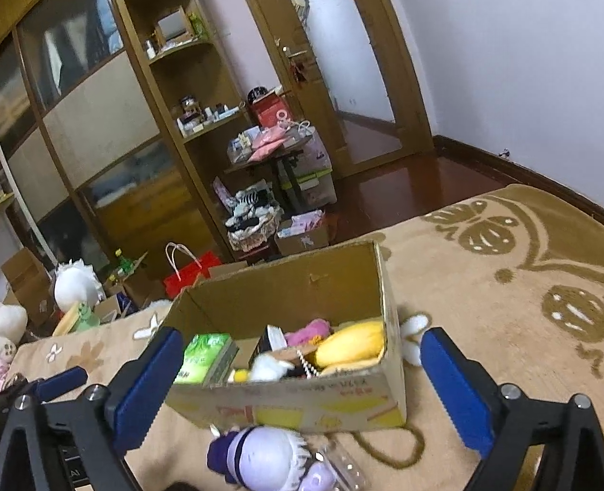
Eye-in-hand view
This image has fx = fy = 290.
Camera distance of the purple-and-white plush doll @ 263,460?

Around 19.3 centimetres.

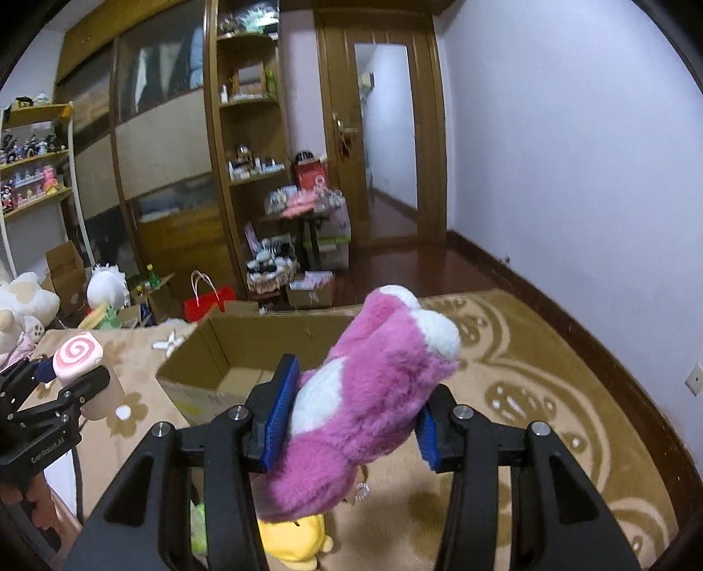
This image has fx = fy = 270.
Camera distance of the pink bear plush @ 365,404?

Around 7.5 centimetres.

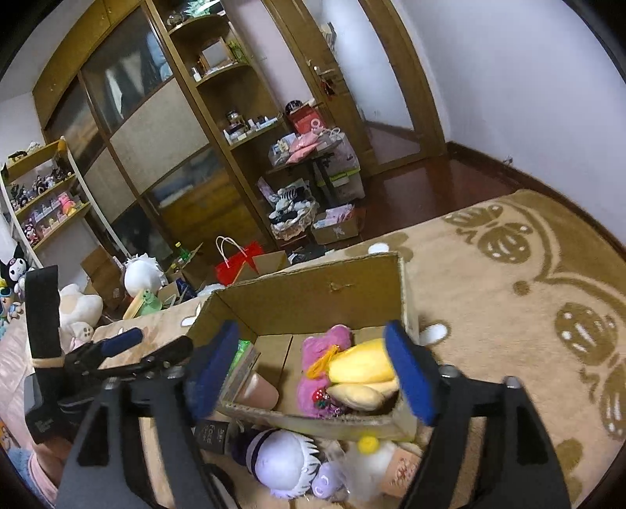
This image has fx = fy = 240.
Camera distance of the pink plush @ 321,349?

Around 23.7 centimetres.

